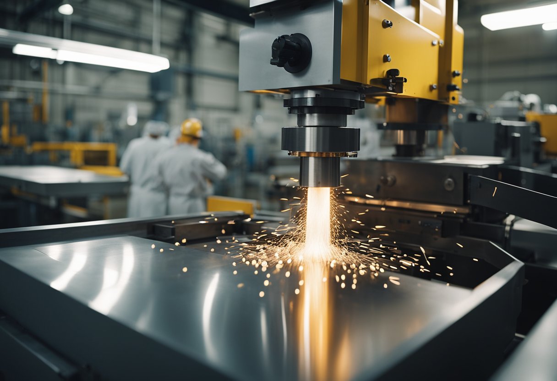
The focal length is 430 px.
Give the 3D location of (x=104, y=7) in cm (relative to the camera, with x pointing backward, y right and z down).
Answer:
(-877, -355, -372)

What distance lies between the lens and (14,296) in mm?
854

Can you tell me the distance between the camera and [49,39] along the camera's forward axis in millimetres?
3346

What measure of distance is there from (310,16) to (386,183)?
0.60m

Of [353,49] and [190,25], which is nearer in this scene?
[353,49]

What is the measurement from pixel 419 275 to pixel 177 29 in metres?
10.3

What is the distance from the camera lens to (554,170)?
238 centimetres

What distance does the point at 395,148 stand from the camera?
4.63 feet

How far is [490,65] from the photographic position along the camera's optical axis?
9.12 metres

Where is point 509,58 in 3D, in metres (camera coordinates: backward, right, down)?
(-8.89, 4.77, -2.73)

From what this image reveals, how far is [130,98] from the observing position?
9781 mm

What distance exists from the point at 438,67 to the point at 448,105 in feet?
0.64

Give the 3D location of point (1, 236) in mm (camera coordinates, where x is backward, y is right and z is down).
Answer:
(-1043, -670, 111)

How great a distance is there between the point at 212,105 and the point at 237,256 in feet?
35.2

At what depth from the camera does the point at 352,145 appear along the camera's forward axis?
0.92 meters

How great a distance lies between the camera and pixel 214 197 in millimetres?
3609

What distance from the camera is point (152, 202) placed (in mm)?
4543

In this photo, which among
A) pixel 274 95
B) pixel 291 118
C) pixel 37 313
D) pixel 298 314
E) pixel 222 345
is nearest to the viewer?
pixel 222 345

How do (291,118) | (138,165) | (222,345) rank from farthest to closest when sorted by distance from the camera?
(291,118) → (138,165) → (222,345)

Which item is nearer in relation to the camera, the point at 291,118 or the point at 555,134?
the point at 555,134

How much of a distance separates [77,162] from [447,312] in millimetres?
6775

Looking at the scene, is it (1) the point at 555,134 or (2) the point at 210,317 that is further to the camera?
(1) the point at 555,134

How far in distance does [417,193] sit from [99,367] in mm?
901
